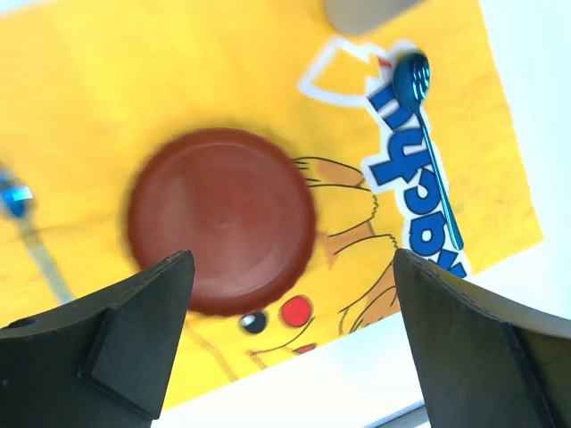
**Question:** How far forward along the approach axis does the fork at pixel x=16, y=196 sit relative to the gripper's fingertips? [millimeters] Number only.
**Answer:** 123

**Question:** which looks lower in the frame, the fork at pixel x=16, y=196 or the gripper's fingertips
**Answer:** the gripper's fingertips

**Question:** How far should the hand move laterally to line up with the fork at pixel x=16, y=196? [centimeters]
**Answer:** left 24.2

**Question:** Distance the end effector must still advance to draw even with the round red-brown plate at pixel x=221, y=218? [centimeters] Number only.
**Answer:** 12.7

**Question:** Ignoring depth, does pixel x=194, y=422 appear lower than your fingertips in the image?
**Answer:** yes

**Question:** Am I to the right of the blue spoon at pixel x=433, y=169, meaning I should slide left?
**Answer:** no

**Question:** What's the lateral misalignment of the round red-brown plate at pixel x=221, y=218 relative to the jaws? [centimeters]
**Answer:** left 6.7

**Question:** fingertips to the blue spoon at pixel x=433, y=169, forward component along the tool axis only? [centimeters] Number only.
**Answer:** 18.4

